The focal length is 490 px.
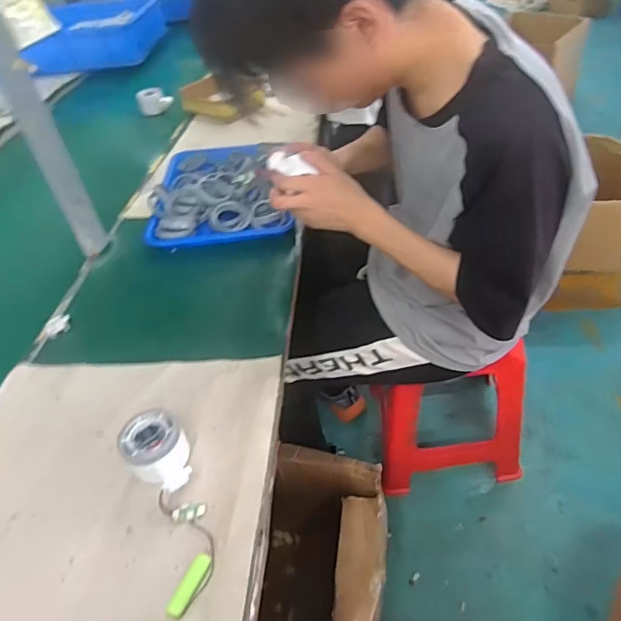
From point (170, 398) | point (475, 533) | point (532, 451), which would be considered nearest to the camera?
point (170, 398)

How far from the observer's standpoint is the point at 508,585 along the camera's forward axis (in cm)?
108.9

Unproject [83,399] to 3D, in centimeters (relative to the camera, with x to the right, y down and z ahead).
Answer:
(-27.3, 10.5, 64.6)

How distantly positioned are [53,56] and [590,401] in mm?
1955

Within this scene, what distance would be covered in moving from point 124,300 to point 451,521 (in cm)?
94.0

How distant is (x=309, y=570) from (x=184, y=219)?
86.9 cm

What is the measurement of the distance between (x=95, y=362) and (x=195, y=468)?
0.850 ft

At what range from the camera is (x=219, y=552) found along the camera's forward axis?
0.48m

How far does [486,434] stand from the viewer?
1333 mm

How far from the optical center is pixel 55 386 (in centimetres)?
66.6

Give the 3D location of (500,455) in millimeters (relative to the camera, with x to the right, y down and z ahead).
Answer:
(480, 363, 1215)

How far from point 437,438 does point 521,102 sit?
1.09m

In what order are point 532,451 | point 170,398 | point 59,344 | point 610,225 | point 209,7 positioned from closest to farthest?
point 209,7 < point 170,398 < point 59,344 < point 532,451 < point 610,225

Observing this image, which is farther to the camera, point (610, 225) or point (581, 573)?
point (610, 225)

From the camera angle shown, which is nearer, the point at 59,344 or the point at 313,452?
the point at 59,344

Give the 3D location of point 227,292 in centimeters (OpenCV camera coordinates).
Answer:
(-12.7, -3.1, 79.0)

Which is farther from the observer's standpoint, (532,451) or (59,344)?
(532,451)

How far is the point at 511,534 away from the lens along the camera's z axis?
1.19m

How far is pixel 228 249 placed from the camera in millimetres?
854

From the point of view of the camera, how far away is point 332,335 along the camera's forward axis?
0.90 metres

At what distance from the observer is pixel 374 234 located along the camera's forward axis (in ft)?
2.32

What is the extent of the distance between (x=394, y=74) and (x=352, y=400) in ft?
3.35

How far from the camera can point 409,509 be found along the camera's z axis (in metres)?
1.26
